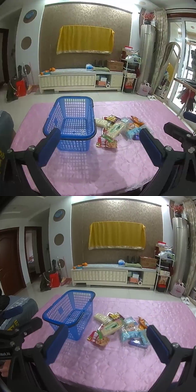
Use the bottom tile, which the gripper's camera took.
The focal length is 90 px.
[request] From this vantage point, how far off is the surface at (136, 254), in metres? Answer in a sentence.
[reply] The camera sees the surface at (136, 254) at a depth of 1.75 m.
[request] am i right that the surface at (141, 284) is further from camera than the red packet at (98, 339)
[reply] Yes.
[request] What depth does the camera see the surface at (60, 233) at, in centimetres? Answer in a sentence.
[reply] The camera is separated from the surface at (60, 233) by 178 cm.
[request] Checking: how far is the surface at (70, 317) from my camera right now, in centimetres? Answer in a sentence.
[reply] The camera is separated from the surface at (70, 317) by 52 cm.
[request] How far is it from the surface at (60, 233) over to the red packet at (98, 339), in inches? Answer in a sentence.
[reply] Measured in 3D, the distance from the surface at (60, 233) to the red packet at (98, 339) is 94 in.
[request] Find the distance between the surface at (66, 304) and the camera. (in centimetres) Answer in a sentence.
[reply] Measured from the camera, the surface at (66, 304) is 52 cm away.
